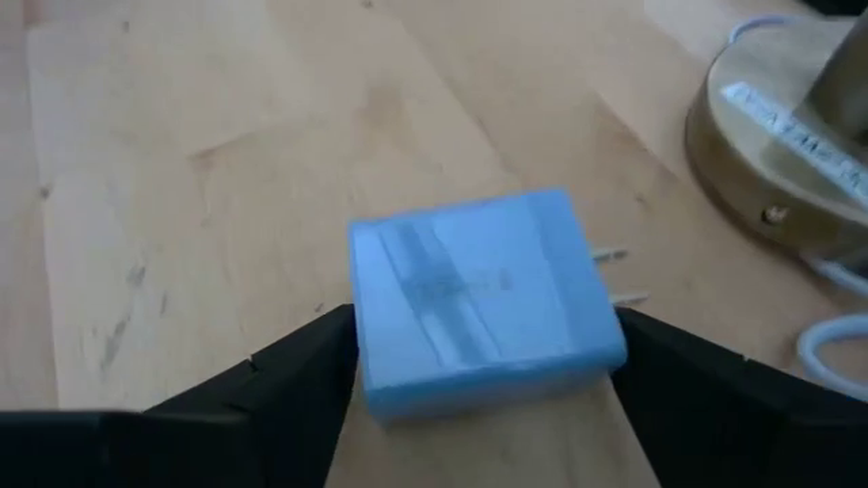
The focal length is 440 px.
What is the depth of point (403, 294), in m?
0.088
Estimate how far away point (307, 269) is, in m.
0.124
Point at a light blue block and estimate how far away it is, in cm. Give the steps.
Location: (478, 297)
Opposite edges: (356, 325), (603, 283)
Apparent size = √((603 − 356)² + (325 − 283)²) = 251 px
Physical size ≈ 5.1 cm
Distance = focal length × physical size ÷ apparent size = 440 × 5.1 ÷ 251 = 8.9 cm
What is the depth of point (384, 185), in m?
0.138
